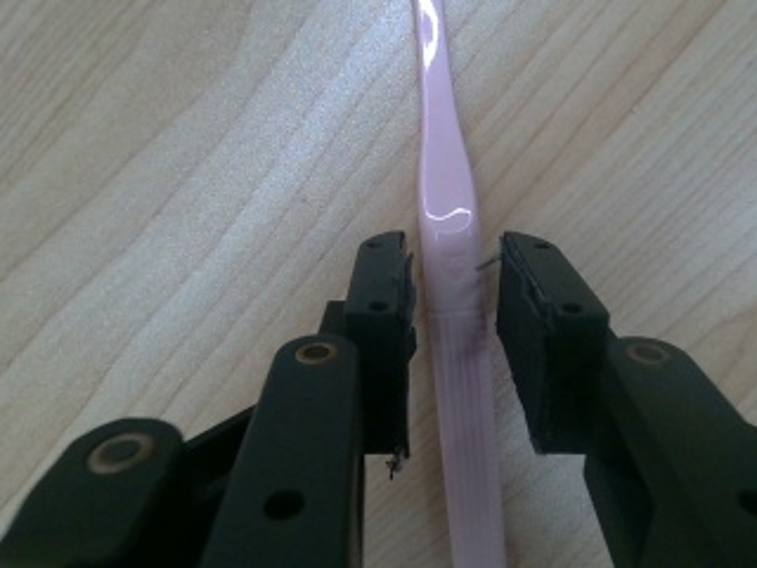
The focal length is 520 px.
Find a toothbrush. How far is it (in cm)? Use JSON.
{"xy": [448, 195], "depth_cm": 11.0}
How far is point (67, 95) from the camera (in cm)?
10.7
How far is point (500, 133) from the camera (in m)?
0.112
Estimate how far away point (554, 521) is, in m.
0.125
